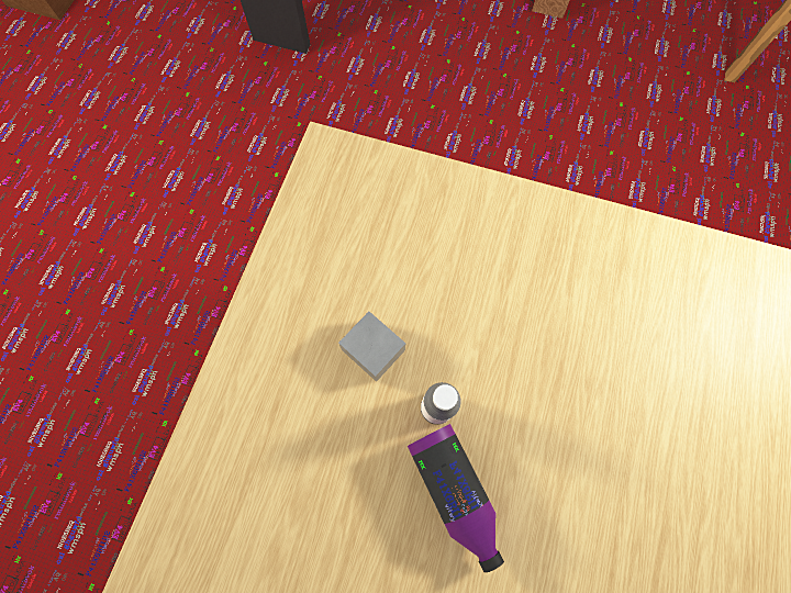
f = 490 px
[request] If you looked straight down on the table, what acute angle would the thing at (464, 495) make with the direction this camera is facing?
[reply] approx. 27 deg
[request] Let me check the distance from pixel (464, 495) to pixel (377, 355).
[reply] approx. 9 inches
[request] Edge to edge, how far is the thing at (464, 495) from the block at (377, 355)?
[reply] approx. 4 inches
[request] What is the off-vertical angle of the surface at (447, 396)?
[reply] approx. 90 deg
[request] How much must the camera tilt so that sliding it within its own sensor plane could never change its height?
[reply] approx. 19 deg
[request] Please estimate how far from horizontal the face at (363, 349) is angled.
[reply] approx. 0 deg
